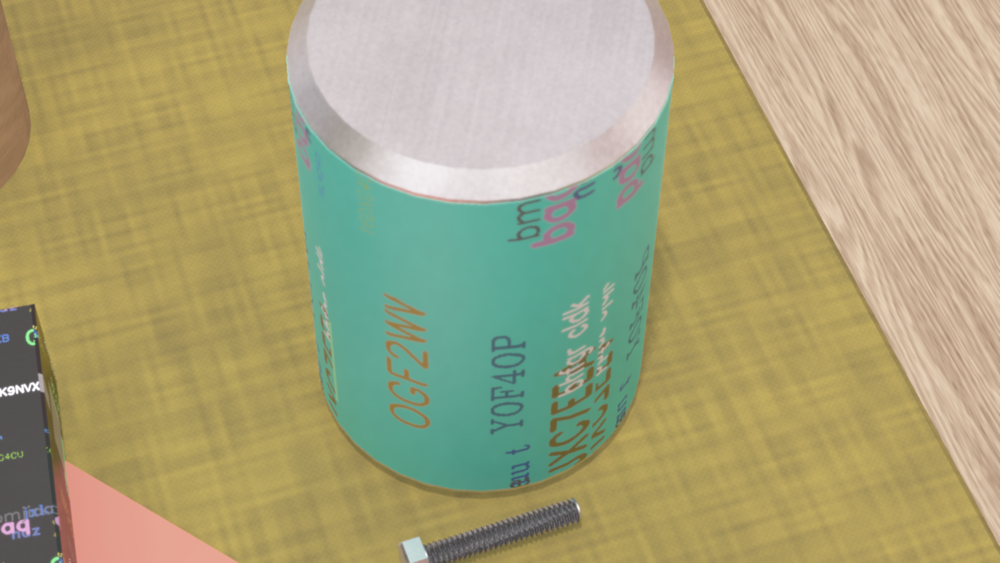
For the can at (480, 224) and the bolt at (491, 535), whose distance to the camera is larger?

the bolt

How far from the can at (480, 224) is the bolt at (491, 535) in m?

about 0.093m

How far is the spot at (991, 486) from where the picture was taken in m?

about 1.194m

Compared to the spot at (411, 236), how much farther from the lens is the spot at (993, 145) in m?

about 0.958m

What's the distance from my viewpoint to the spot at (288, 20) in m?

about 0.549m

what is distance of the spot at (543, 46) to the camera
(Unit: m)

about 0.395m

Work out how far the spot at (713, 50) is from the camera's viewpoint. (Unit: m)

about 0.545m

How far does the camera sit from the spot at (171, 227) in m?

about 0.508m

